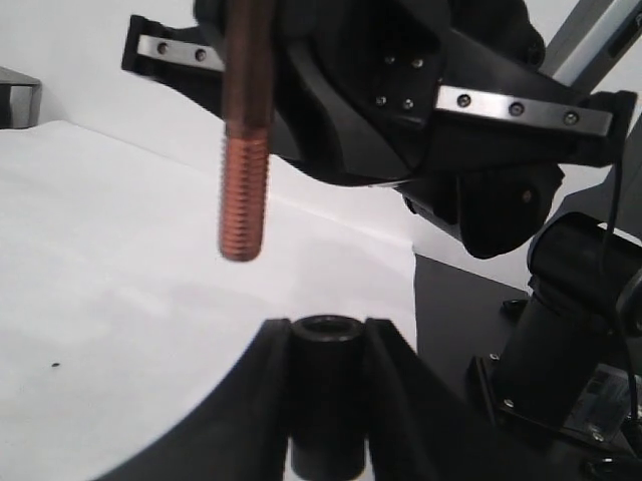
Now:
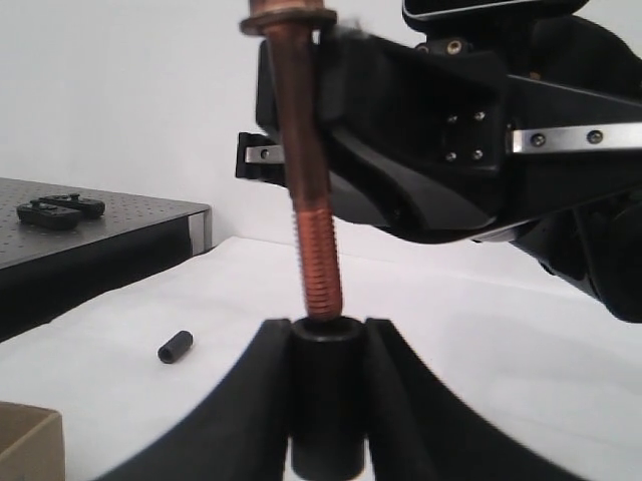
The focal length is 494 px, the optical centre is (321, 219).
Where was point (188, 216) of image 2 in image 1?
[9, 86]
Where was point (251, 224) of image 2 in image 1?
[85, 112]
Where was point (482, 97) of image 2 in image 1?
moved
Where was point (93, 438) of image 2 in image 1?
out of view
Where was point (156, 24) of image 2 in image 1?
out of view
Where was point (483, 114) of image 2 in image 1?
moved
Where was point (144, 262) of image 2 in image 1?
out of view
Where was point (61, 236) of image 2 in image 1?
out of view
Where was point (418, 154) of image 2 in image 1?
moved
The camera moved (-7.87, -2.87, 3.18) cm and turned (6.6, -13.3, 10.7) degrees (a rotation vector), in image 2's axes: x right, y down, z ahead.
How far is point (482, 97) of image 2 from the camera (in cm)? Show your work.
Same point in image 1: it moved, so can't triangulate
Estimated depth ≈ 14.0 cm
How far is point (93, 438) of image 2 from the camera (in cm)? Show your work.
Same point in image 1: out of view, so can't triangulate
Estimated depth ≈ 34.2 cm
